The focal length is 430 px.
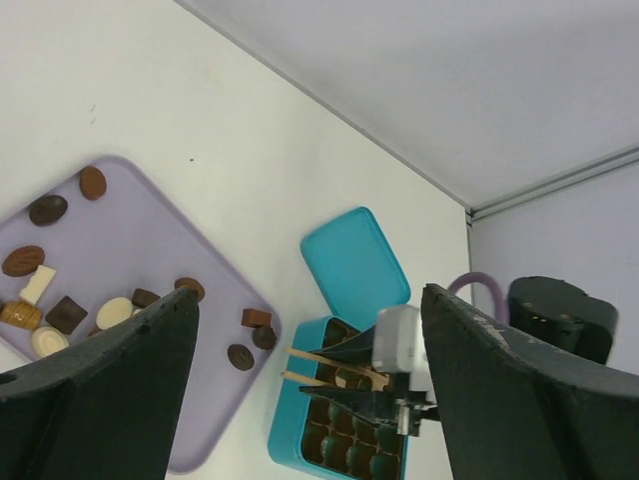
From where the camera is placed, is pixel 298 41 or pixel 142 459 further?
pixel 298 41

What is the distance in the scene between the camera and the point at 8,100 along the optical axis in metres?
0.434

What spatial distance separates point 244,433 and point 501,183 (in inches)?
30.52

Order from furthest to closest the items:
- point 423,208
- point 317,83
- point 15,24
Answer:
point 423,208
point 317,83
point 15,24

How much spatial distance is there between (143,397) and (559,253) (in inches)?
37.96

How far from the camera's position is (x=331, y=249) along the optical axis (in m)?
0.677

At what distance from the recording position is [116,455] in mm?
85

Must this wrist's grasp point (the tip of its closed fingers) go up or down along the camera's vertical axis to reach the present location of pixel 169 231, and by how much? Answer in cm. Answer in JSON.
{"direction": "up", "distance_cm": 2.9}

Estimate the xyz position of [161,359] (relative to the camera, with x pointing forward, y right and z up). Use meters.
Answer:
(0.110, -0.041, -0.031)

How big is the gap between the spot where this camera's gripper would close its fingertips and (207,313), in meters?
0.384

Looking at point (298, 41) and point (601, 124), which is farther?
point (601, 124)

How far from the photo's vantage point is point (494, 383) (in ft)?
0.292

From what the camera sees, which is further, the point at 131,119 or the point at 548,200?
the point at 548,200

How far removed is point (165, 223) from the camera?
1.656 ft

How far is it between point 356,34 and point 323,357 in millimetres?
521

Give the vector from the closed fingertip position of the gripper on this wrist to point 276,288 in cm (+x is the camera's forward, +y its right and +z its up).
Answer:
(43.7, -5.5, -4.7)

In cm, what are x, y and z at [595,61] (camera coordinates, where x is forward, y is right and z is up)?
(68.4, 43.7, 28.2)

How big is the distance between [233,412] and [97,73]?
16.84 inches

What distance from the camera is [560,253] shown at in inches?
35.25

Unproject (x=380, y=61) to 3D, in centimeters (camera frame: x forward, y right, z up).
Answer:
(72.1, 10.2, 29.8)

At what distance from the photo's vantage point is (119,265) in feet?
1.492

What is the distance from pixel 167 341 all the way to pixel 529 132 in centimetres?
87.7

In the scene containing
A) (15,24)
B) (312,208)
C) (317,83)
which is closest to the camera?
(15,24)

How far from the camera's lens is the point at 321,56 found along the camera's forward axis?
2.370ft

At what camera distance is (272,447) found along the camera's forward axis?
502mm

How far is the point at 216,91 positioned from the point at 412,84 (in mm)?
346

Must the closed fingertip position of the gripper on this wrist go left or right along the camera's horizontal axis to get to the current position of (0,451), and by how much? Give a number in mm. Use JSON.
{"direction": "left", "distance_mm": 37}
